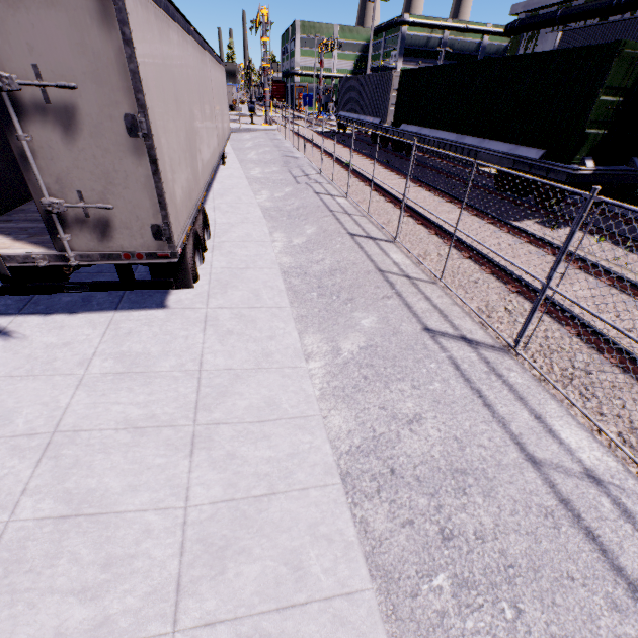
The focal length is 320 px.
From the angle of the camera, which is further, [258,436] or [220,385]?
[220,385]

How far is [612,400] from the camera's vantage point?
3715 mm

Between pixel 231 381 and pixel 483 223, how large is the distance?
8.32 meters

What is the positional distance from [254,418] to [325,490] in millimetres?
988

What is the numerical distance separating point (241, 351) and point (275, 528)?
2.10 m

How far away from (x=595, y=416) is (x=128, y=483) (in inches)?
182

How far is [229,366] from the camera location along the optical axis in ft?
12.6

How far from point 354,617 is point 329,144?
24.6 metres

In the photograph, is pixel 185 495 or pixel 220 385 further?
pixel 220 385

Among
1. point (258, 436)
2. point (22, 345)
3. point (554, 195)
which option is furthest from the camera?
point (554, 195)

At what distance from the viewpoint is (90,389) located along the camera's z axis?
3451mm

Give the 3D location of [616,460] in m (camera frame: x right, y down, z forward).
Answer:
(2.96, 1.40, 3.22)

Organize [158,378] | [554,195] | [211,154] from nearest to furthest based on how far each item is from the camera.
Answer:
[158,378]
[211,154]
[554,195]

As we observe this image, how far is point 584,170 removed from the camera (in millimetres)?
8615

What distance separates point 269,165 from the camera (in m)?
17.0

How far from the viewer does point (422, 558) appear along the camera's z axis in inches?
99.5

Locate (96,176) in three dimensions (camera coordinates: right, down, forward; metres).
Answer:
(-2.40, -1.54, 3.50)

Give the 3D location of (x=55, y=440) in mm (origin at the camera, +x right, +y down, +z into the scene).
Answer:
(-2386, 1092, 2944)

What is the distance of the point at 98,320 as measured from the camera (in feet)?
14.6

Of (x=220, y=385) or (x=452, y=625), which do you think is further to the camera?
(x=220, y=385)

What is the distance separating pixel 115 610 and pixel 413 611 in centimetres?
197

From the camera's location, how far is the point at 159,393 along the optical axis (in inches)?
136

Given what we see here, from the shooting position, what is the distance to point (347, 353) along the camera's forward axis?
4.48 metres
